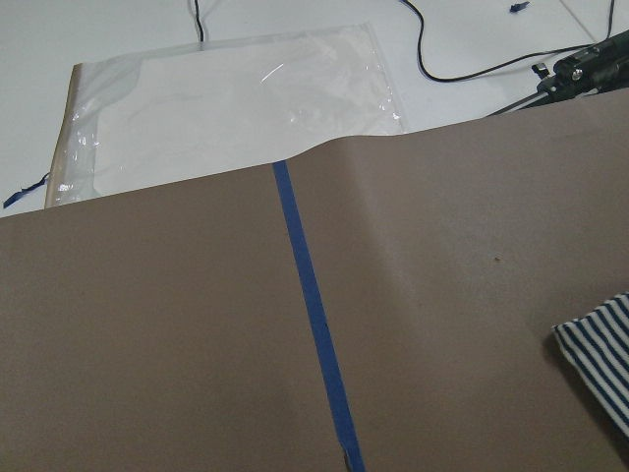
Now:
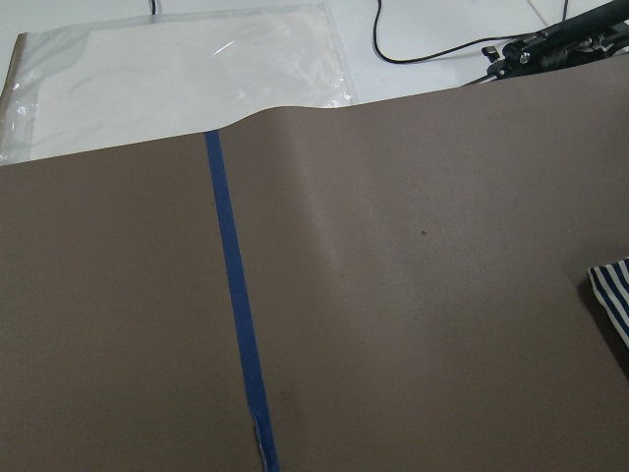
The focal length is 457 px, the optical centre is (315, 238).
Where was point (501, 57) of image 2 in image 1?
[551, 73]
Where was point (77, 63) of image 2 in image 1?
[132, 92]
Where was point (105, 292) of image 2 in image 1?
[190, 324]
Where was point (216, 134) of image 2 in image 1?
[284, 164]
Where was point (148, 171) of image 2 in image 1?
[222, 203]
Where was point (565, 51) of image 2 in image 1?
[616, 65]
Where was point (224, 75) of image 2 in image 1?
[274, 99]
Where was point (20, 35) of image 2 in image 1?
[75, 66]
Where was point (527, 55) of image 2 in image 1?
[579, 72]
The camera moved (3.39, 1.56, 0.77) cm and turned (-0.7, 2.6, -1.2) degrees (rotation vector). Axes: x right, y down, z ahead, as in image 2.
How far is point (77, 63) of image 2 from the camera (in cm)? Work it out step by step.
Same point in image 1: (132, 92)
Lens distortion: small
Without the rotation = (132, 92) rotated by (0.7, -2.6, 1.2) degrees = (110, 79)
Disparity in x = 110 - 77 = 33 px
Pixels from centre = 110 - 315 = -205 px
Depth = (focal length * move right - pixels from centre * move ahead) / disparity = (457 * 3.39 - (-205) * 0.77) / 33 = (1549.23 - (-157.85)) / 33 = 1707.08 / 33 = 51.7 cm
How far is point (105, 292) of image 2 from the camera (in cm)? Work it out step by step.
Same point in image 1: (190, 324)
Lens distortion: small
Without the rotation = (190, 324) rotated by (0.7, -2.6, 1.2) degrees = (166, 316)
Disparity in x = 166 - 105 = 61 px
Pixels from centre = 166 - 315 = -149 px
Depth = (focal length * move right - pixels from centre * move ahead) / disparity = (457 * 3.39 - (-149) * 0.77) / 61 = (1549.23 - (-114.73)) / 61 = 1663.96 / 61 = 27.3 cm
